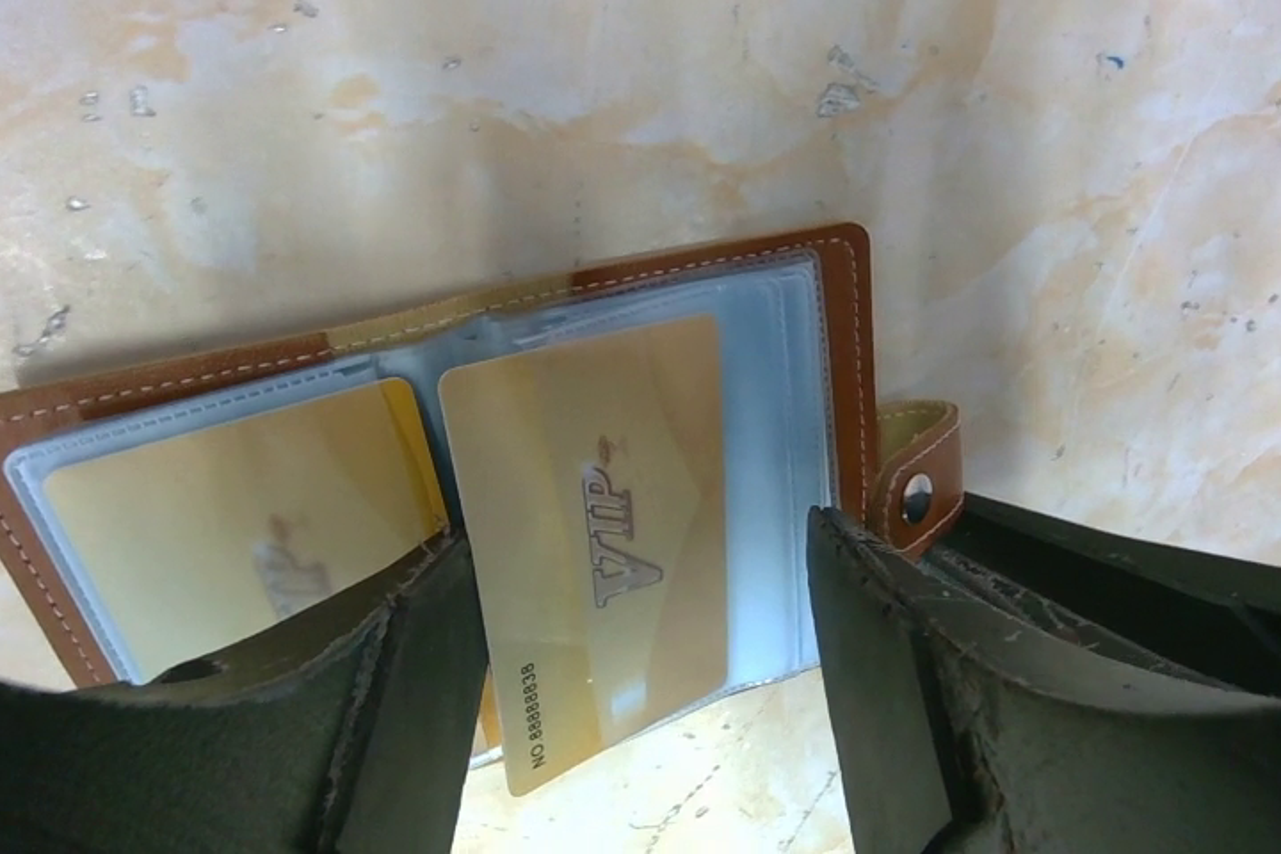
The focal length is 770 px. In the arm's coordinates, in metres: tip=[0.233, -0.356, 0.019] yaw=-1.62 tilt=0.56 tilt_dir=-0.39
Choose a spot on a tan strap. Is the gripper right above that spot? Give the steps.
Tan strap: at (917, 488)
Spot straight below the gripper: (649, 526)
Offset right in the picture ≈ 0.050 m
Offset up in the picture ≈ 0.008 m
Picture right, in the arm's axes = (cos(yaw), sin(yaw)) = (cos(-1.62), sin(-1.62)) = (-0.049, -0.999)
Picture up, in the arm's axes = (-sin(yaw), cos(yaw)) = (0.999, -0.049)
Move = offset right × picture right + offset up × picture up = 0.050 × (-0.049, -0.999) + 0.008 × (0.999, -0.049) = (0.006, -0.050) m
Target = tip + move = (0.233, -0.356) + (0.006, -0.050) = (0.239, -0.406) m
Length of the move = √(0.006² + (-0.050)²) = 0.050 m
Lined up (within 0.02 m)? 0.050 ≥ 0.02, so no
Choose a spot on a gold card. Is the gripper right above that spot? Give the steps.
Gold card: at (582, 418)
Spot straight below the gripper: (649, 526)
Offset right in the picture ≈ -0.014 m
Offset up in the picture ≈ 0.026 m
Picture right, in the arm's axes = (cos(yaw), sin(yaw)) = (cos(-1.62), sin(-1.62)) = (-0.049, -0.999)
Picture up, in the arm's axes = (-sin(yaw), cos(yaw)) = (0.999, -0.049)
Move = offset right × picture right + offset up × picture up = -0.014 × (-0.049, -0.999) + 0.026 × (0.999, -0.049) = (0.027, 0.013) m
Target = tip + move = (0.233, -0.356) + (0.027, 0.013) = (0.260, -0.343) m
Length of the move = √(0.027² + 0.013²) = 0.030 m
Lined up (within 0.02 m)? 0.030 ≥ 0.02, so no
